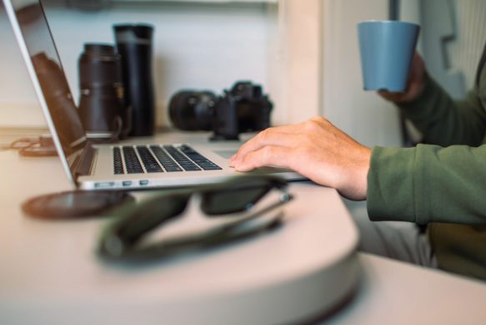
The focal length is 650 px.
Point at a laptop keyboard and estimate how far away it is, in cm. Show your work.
Position in the image: (159, 159)
Edges: (113, 158), (221, 168)
Apparent size = sqrt((221 - 113)^2 + (168 - 158)^2) = 108 px
True size: about 13.3 cm
Distance = focal length * true size / apparent size = 650 * 13.3 / 108 = 80.0 cm
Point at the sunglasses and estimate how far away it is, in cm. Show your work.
Position in the image: (214, 204)
Edges: (99, 241), (291, 195)
Apparent size = sqrt((291 - 99)^2 + (241 - 195)^2) = 197 px
True size: about 15.9 cm
Distance = focal length * true size / apparent size = 650 * 15.9 / 197 = 52.5 cm
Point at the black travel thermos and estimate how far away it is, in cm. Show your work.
Position in the image: (137, 75)
Edges: (132, 24), (144, 135)
Apparent size = sqrt((144 - 132)^2 + (135 - 24)^2) = 112 px
True size: about 19.9 cm
Distance = focal length * true size / apparent size = 650 * 19.9 / 112 = 115.5 cm
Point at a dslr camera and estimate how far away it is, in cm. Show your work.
Position in the image: (222, 110)
Edges: (169, 112), (273, 107)
Apparent size = sqrt((273 - 169)^2 + (112 - 107)^2) = 104 px
True size: about 17.5 cm
Distance = focal length * true size / apparent size = 650 * 17.5 / 104 = 109.4 cm
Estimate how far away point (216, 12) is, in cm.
134.2
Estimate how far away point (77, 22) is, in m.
1.296
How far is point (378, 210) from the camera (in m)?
0.669
